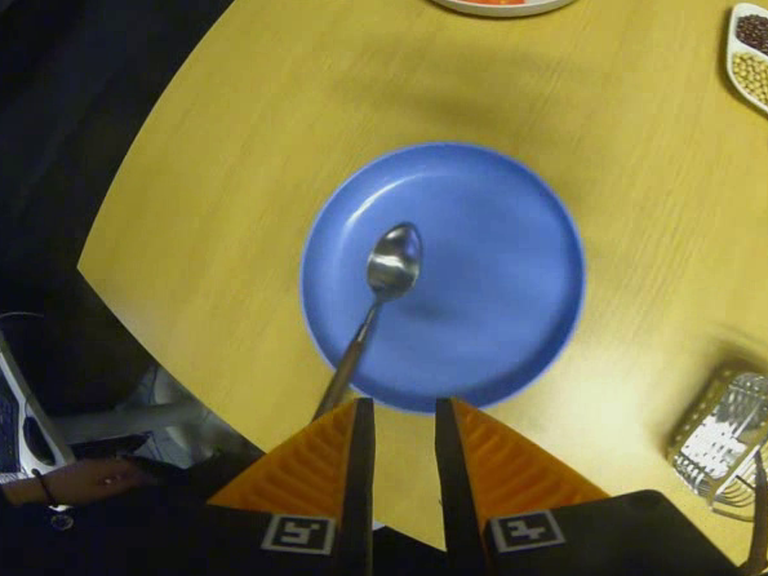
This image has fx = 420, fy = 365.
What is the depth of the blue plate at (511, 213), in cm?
30.7
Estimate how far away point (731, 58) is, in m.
0.259
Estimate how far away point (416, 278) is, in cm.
31.4
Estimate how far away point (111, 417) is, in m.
0.867
